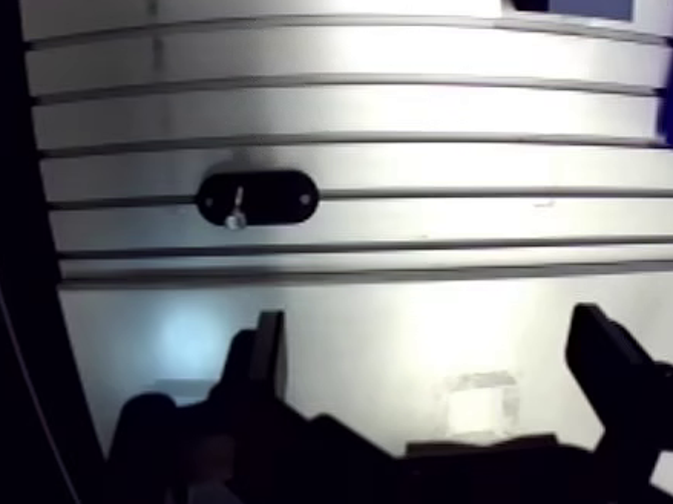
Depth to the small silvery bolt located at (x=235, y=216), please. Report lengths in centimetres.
45.8 cm
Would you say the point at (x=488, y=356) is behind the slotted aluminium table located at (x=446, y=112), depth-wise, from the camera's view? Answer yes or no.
yes
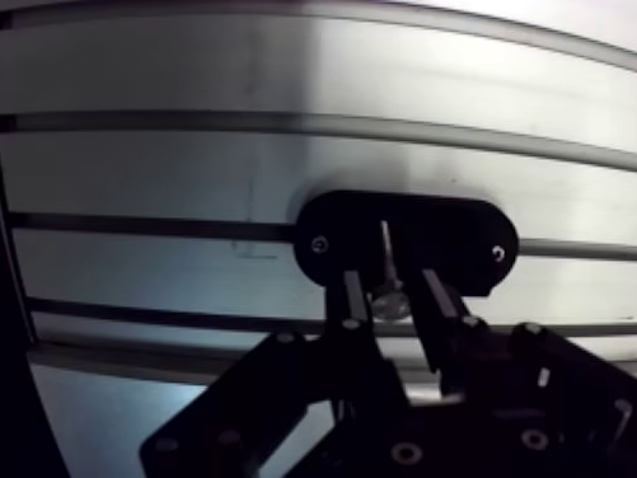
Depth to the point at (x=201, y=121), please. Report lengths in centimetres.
20.2 cm
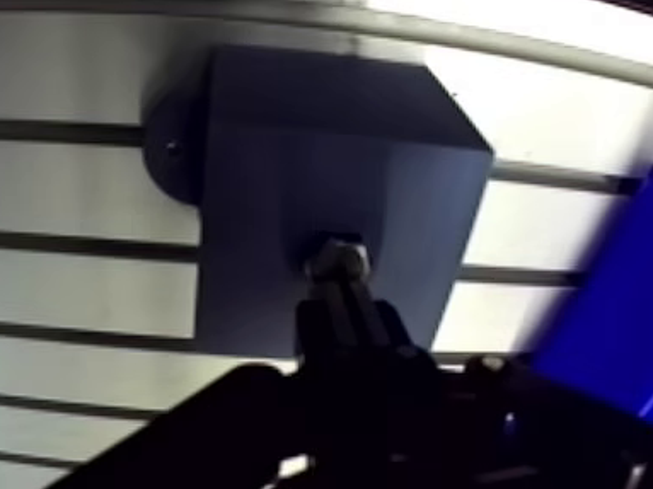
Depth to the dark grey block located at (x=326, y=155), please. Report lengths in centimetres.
16.2 cm
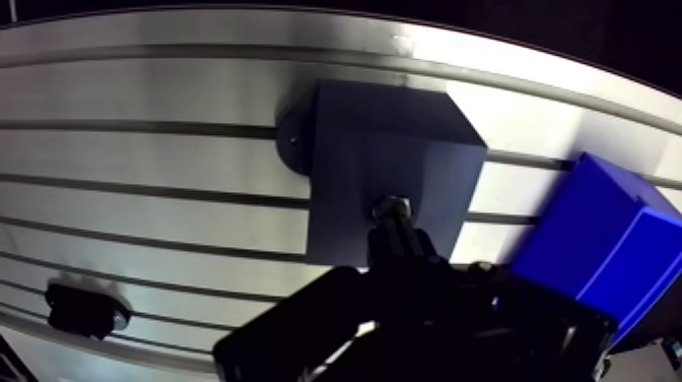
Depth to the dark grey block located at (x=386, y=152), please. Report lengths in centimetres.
15.8 cm
